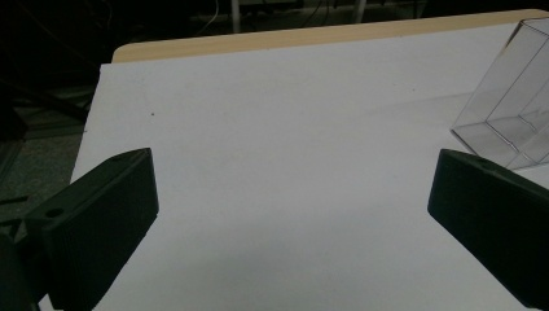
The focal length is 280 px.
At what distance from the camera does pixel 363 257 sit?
0.605ft

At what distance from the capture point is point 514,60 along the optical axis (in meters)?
0.204

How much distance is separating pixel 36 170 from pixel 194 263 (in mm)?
1197

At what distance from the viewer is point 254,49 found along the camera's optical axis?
40.3 cm

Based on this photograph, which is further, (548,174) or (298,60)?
(298,60)

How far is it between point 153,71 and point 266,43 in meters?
0.174

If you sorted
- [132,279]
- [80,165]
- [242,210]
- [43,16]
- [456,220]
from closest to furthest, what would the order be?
1. [456,220]
2. [132,279]
3. [242,210]
4. [80,165]
5. [43,16]

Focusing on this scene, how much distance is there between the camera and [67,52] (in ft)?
3.792

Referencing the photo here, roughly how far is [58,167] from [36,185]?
0.297 feet

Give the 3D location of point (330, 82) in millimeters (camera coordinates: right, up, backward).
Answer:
(64, 84, -322)

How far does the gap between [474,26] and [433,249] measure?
47.4cm

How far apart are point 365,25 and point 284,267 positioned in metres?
0.443

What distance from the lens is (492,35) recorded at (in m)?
0.419

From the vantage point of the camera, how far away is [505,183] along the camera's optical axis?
0.234ft

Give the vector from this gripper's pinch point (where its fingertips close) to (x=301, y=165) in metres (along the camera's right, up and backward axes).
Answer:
(0.013, 0.000, -0.124)

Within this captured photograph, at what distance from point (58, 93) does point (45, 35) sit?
30.5 cm

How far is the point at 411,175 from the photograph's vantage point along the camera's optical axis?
233mm

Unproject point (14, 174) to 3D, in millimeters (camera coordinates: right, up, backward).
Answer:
(-952, -68, -1021)

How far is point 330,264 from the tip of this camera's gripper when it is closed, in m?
0.095

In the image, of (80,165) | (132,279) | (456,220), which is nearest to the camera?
(456,220)

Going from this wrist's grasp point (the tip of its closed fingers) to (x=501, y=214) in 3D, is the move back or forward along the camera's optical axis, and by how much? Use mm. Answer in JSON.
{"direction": "back", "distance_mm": 41}

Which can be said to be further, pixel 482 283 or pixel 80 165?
pixel 80 165

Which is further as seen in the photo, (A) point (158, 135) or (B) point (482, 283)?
(A) point (158, 135)

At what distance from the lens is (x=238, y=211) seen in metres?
0.205

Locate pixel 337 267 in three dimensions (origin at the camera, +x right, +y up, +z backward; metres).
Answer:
(0.040, -0.072, -0.180)

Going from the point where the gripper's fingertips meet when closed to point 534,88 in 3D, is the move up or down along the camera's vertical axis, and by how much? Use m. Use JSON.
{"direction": "up", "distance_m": 0.055}

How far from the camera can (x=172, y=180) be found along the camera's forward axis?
0.221 m
